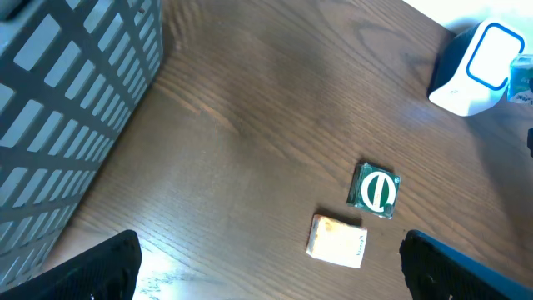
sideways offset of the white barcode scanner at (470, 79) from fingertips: Right: 30.0 cm.
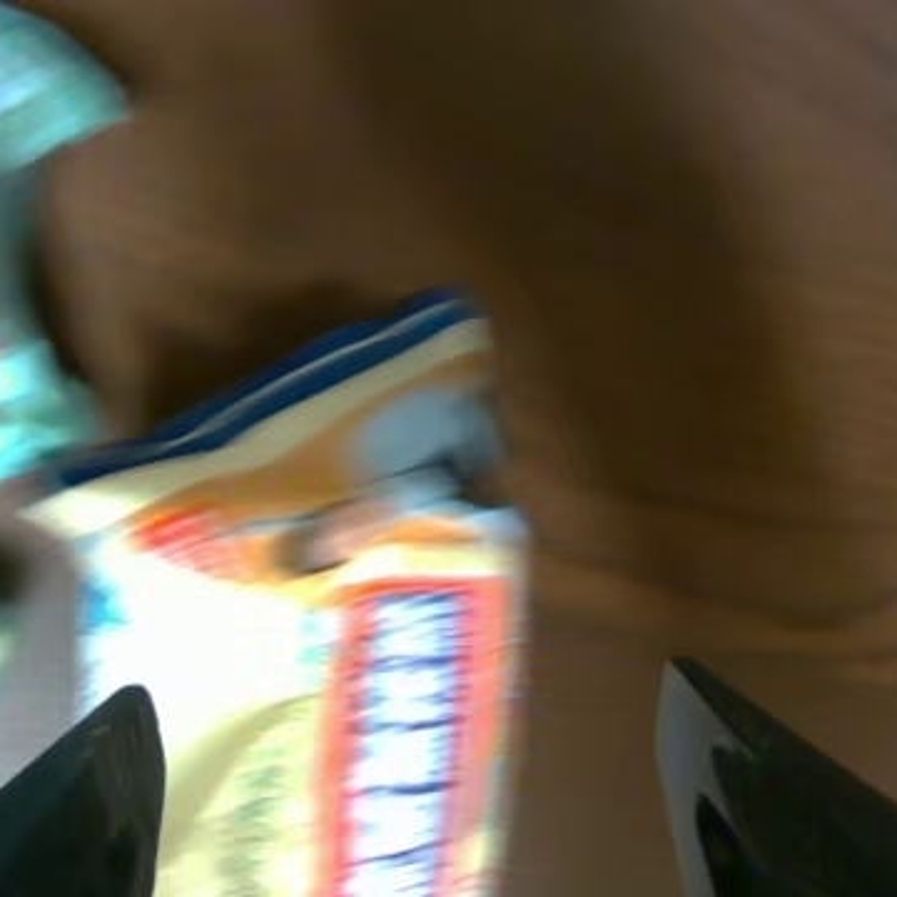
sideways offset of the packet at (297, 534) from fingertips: Left: 2.0 cm.
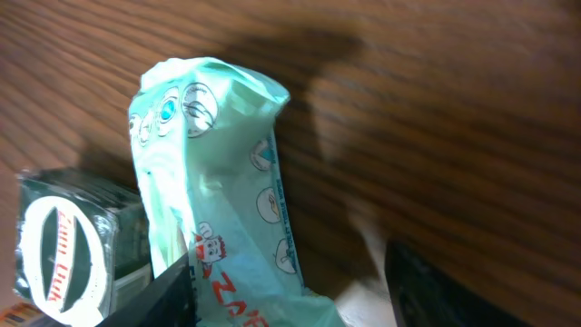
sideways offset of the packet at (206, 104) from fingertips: Left: 2.2 cm.
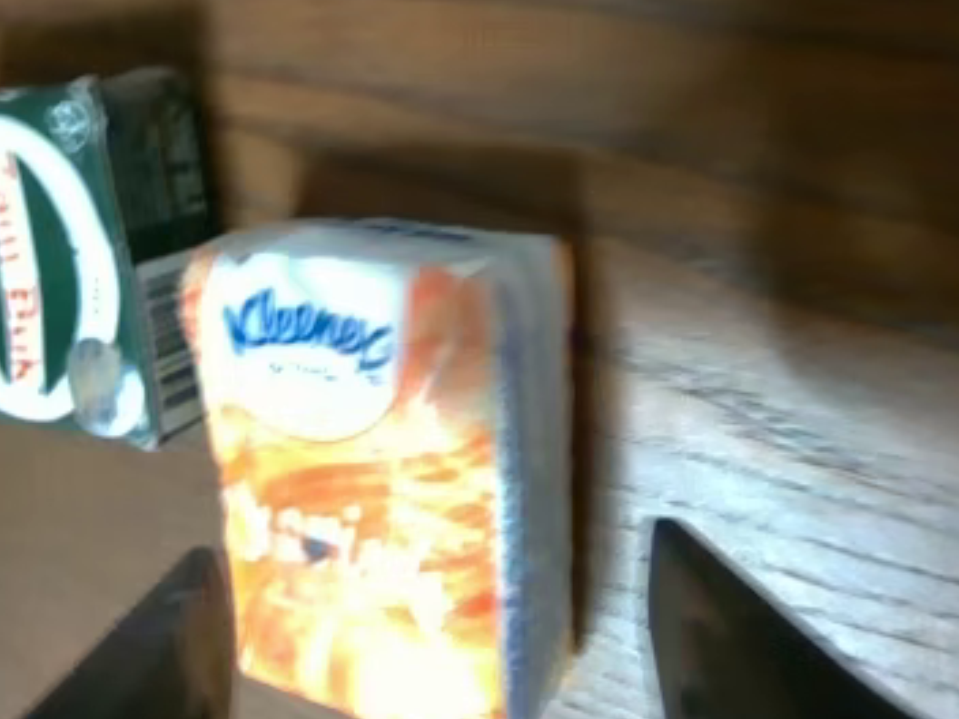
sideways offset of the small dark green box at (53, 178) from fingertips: Left: 6.2 cm.
